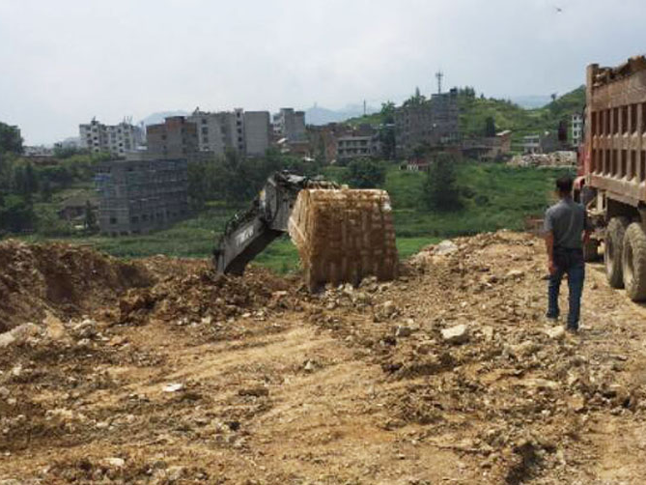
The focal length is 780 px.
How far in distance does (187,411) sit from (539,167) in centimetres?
7070

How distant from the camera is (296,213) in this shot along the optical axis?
1082 cm

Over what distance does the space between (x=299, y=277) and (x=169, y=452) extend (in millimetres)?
8250

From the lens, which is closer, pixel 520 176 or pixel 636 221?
pixel 636 221

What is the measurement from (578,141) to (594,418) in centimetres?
787

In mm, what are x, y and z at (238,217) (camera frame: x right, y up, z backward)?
(-1417, 411, -12958)

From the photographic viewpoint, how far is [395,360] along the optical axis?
633cm

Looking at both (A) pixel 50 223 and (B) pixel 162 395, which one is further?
(A) pixel 50 223

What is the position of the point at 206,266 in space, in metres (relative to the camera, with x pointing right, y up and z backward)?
(-2.79, -0.56, -18.53)

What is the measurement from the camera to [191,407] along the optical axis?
574cm

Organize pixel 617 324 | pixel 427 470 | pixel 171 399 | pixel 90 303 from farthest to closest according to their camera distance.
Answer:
pixel 90 303 > pixel 617 324 > pixel 171 399 > pixel 427 470

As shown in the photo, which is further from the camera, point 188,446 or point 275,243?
point 275,243

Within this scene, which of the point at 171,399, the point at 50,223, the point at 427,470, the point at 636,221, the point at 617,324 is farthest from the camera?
the point at 50,223

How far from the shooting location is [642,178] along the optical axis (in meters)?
8.01

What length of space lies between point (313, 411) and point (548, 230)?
3.03 metres

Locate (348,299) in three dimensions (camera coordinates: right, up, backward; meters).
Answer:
(0.30, -0.68, -9.31)

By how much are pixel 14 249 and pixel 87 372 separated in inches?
369

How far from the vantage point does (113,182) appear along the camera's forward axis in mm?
61625

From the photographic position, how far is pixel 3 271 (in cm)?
1424

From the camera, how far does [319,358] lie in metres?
6.81

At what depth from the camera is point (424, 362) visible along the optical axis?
6166mm

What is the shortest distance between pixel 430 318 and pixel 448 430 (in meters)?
3.07

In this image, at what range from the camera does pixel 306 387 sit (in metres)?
6.06
